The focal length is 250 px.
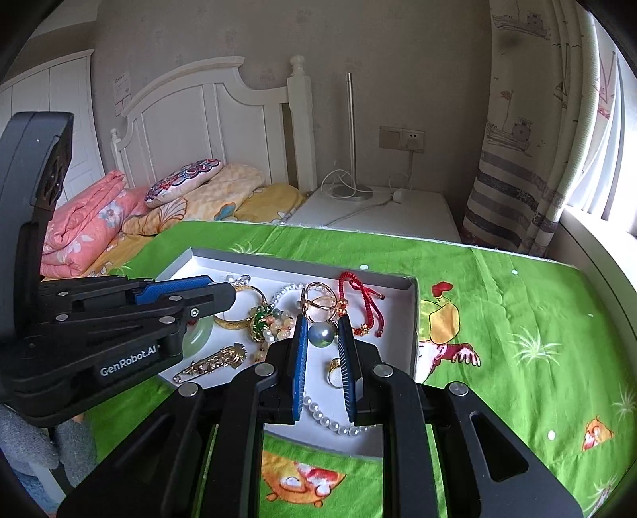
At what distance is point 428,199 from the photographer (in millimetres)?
827

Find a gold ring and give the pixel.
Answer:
(337, 372)

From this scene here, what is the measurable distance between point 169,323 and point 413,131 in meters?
0.97

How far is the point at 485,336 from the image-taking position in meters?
0.19

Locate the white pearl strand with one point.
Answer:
(318,410)

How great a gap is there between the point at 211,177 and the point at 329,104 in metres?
0.56

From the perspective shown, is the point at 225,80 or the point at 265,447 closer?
the point at 265,447

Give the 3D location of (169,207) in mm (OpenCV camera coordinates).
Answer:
(-563, -210, 772)

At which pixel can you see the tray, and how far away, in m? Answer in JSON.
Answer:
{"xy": [414, 318], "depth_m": 0.194}

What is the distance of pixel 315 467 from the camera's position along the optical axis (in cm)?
12.3

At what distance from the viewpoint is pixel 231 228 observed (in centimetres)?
40.5

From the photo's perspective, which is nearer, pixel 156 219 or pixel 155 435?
pixel 155 435

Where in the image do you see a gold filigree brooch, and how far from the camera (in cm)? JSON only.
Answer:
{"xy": [215, 360], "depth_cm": 19.1}

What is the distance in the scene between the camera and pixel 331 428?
0.475ft

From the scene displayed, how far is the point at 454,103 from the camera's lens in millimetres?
658

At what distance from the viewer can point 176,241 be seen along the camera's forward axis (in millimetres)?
387

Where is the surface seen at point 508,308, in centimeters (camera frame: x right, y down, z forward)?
(21.4, 5.1, 21.6)

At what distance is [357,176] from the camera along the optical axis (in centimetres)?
95.2

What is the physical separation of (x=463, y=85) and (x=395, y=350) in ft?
3.11

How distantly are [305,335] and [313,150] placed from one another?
3.124ft

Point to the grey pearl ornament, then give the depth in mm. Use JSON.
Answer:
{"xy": [322, 334], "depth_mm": 118}

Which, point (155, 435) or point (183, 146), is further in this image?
point (183, 146)
